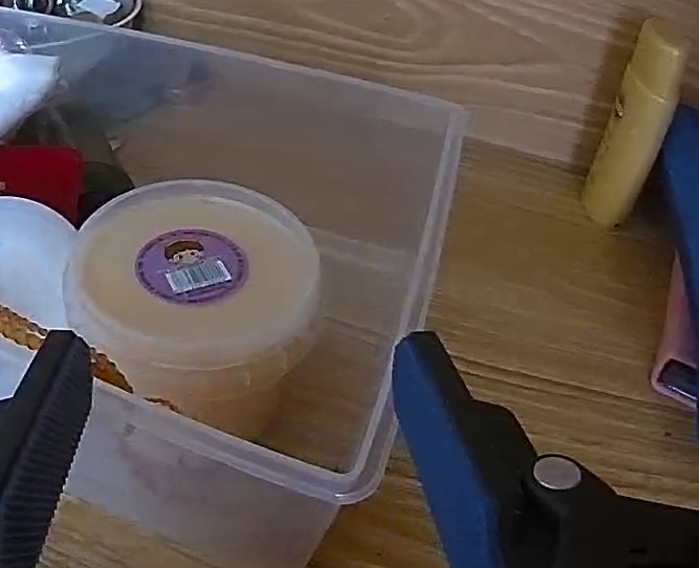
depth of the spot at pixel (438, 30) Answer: 32.6 centimetres
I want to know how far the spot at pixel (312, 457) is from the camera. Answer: 20.6 centimetres
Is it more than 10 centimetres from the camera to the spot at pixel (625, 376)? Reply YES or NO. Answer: YES
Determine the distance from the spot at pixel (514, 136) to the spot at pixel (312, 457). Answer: 22.9 centimetres
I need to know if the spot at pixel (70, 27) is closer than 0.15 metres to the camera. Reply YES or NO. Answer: NO
